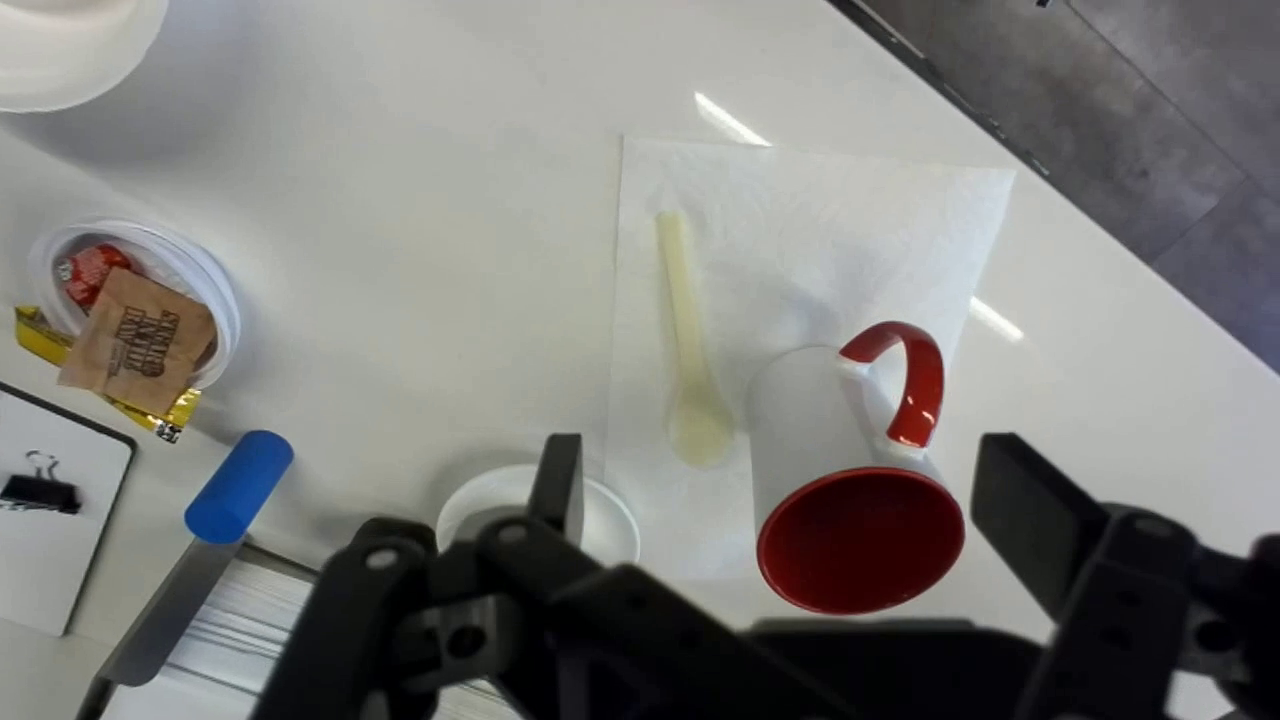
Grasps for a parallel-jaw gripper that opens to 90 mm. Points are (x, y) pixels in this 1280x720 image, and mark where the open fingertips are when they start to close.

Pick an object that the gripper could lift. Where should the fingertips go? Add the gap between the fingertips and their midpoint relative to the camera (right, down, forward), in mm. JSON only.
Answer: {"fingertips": [[179, 478], [302, 484]], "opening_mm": 68, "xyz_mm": [-222, 64, 402]}

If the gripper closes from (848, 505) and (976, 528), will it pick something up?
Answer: Yes

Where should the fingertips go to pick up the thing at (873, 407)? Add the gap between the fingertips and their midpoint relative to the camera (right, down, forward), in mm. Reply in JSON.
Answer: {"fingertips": [[744, 468], [952, 460]], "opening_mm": 90, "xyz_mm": [89, 44, 322]}

